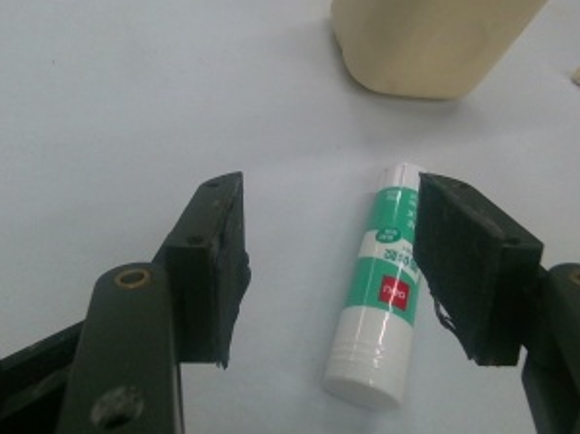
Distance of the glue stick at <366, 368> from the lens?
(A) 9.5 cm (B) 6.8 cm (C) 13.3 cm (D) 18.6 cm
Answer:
C
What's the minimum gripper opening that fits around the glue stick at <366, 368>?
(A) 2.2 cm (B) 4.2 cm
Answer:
A
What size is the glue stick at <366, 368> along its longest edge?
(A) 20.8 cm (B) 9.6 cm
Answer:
B
